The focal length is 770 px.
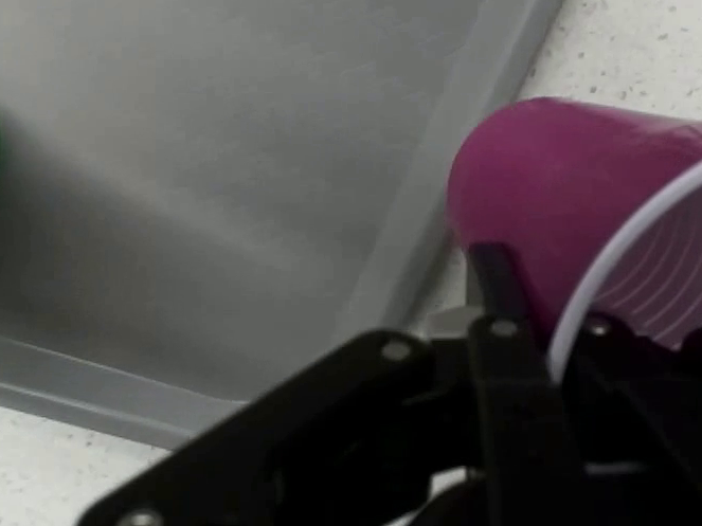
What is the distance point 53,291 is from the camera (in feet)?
1.011

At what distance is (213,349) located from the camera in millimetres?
326

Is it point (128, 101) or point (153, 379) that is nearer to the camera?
point (128, 101)

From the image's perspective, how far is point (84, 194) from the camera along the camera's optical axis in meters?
0.290

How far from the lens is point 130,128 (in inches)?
10.99

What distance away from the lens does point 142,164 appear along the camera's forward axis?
0.937 feet

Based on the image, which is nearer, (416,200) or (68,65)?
(68,65)

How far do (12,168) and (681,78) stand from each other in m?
0.251

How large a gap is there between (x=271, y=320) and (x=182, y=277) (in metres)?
0.040

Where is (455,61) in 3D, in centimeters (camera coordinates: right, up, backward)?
(3.8, 7.3, -27.5)

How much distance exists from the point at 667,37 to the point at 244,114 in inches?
6.24

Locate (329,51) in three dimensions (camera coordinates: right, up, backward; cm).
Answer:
(-0.8, 7.5, -27.1)

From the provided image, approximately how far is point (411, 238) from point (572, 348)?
6.65 inches

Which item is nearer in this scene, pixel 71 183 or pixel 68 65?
pixel 68 65

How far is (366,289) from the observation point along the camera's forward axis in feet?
1.028

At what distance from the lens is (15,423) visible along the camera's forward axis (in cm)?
34.0

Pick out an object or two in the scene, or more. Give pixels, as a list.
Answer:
- purple cup (549, 167)

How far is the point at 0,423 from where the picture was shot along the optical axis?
0.340 m
